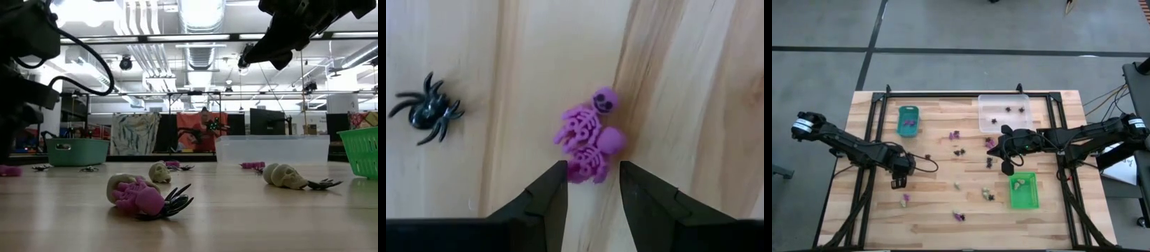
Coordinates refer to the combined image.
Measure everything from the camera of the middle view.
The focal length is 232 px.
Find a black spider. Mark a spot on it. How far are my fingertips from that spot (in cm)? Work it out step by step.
Where the fingertips would meet: at (595, 171), depth ≈ 11.0 cm
Black spider: at (428, 111), depth ≈ 10.6 cm
Forward = object depth − fingertip depth = 10.6 − 11.0 = -0.4 cm
Right of the fingertips ≈ -7.7 cm
Down from the fingertips ≈ -2.8 cm
Straight-line distance = √(forward² + right² + down²) = √((-0.4)² + (-7.7)² + (-2.8)²) = 8.2 cm
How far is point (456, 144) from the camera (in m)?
0.11
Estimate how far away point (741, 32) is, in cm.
9.9
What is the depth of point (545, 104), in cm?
10.8
